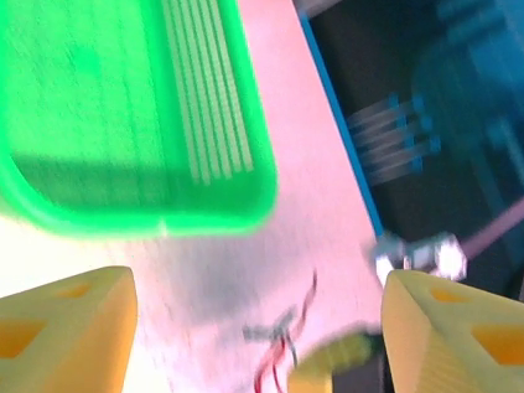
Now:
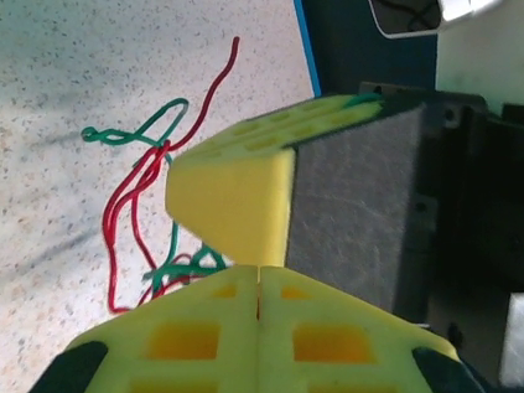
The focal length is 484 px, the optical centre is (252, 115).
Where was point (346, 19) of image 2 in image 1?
[406, 203]
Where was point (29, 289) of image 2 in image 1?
out of view
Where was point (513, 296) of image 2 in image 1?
out of view
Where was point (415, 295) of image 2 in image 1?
out of view
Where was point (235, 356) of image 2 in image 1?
on the gripper
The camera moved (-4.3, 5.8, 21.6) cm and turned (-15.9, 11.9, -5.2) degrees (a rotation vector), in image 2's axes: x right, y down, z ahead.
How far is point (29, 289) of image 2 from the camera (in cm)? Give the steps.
In image 1: out of view, so can't triangulate
Depth by eye: about 21.9 cm
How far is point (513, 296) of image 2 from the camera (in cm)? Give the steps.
In image 1: out of view, so can't triangulate
Depth by eye: about 10.9 cm
